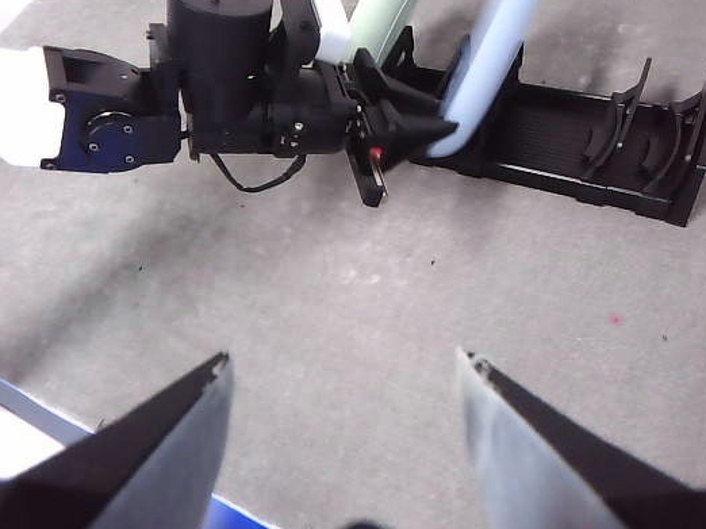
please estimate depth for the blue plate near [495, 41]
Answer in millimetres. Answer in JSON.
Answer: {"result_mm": 442}
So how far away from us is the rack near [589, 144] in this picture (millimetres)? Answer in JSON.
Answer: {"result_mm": 567}
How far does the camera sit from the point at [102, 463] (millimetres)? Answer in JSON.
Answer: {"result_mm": 83}
